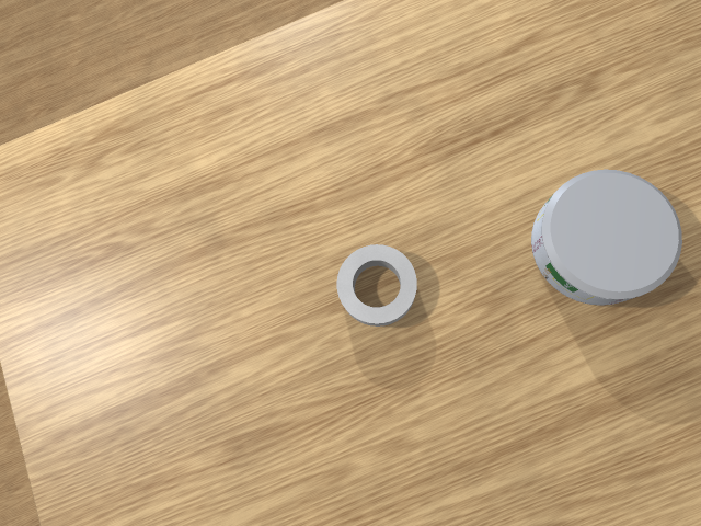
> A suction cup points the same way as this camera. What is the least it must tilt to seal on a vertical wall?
77 deg.
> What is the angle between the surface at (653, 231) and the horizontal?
0 deg.
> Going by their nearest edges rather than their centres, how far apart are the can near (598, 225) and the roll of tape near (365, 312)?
8 cm.
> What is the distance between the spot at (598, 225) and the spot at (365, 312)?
16 cm.
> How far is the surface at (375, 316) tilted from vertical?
90 deg.
